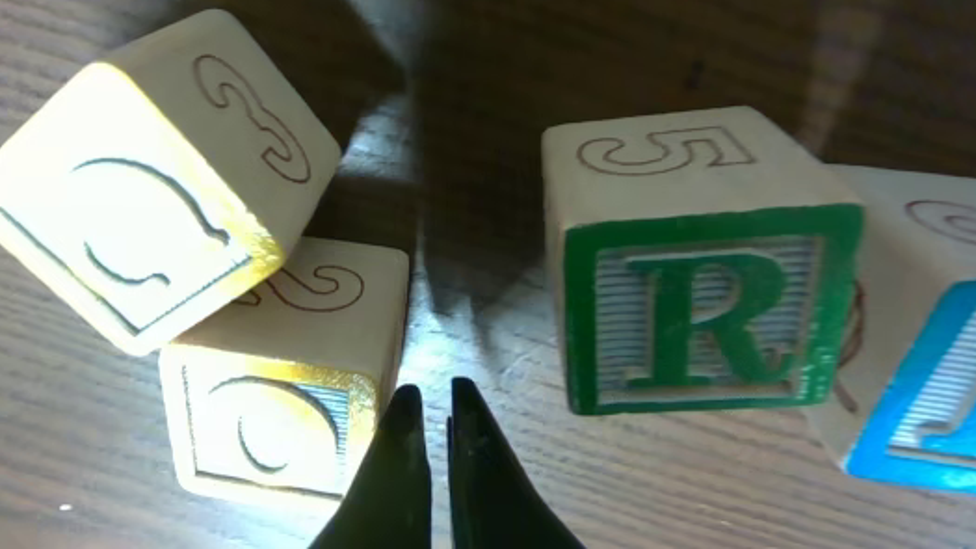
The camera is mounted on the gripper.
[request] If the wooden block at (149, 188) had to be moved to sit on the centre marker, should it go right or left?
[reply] right
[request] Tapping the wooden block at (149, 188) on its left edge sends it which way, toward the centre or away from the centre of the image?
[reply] toward the centre
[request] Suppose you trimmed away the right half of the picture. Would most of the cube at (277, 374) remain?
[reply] yes
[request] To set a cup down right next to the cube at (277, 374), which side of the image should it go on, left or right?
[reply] left
